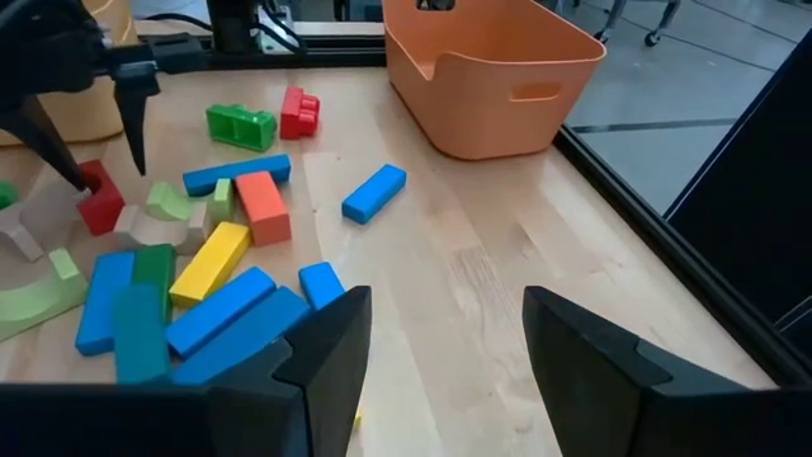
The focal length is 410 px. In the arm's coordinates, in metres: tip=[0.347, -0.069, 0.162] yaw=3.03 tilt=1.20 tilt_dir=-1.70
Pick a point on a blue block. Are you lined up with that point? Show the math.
Blue block: pixel (364, 202)
Going straight down, the gripper lands: below the image
Gap right in the image ≈ -0.043 m
Gap up in the image ≈ 0.222 m
Image right, in the arm's axes = (cos(yaw), sin(yaw)) = (cos(3.03), sin(3.03)) = (-0.994, 0.111)
Image up, in the arm's axes = (-sin(yaw), cos(yaw)) = (-0.111, -0.994)
Move = gap right · image right + gap up · image up = -0.043 · (-0.994, 0.111) + 0.222 · (-0.111, -0.994) = (0.018, -0.225) m
Goal = tip + move = (0.347, -0.069) + (0.018, -0.225) = (0.365, -0.294) m
Distance to move = √(0.018² + (-0.225)²) = 0.226 m
Lined up (within 0.02 m)? 0.226 ≥ 0.02, so no
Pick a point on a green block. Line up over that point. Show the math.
Green block: pixel (241, 127)
Going straight down, the gripper lands: below the image
Gap right in the image ≈ -0.177 m
Gap up in the image ≈ 0.312 m
Image right, in the arm's axes = (cos(yaw), sin(yaw)) = (cos(3.03), sin(3.03)) = (-0.994, 0.111)
Image up, in the arm's axes = (-sin(yaw), cos(yaw)) = (-0.111, -0.994)
Move = gap right · image right + gap up · image up = -0.177 · (-0.994, 0.111) + 0.312 · (-0.111, -0.994) = (0.141, -0.330) m
Goal = tip + move = (0.347, -0.069) + (0.141, -0.330) = (0.488, -0.399) m
Distance to move = √(0.141² + (-0.330)²) = 0.359 m
Lined up before the move (within 0.02 m)? 0.359 ≥ 0.02, so no
